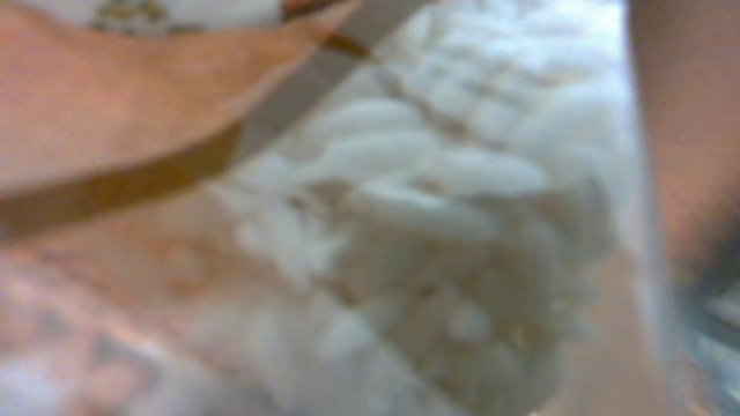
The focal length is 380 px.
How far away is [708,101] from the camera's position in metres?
0.19

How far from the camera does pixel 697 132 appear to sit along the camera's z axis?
0.631 ft

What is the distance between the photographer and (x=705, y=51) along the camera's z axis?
0.18m

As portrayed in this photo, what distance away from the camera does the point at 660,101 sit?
185 millimetres

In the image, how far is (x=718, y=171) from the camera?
0.20m

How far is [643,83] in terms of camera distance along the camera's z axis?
182 mm

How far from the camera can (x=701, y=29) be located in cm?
17.6

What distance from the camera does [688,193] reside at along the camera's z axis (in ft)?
0.66

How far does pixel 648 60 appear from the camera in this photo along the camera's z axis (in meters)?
0.18
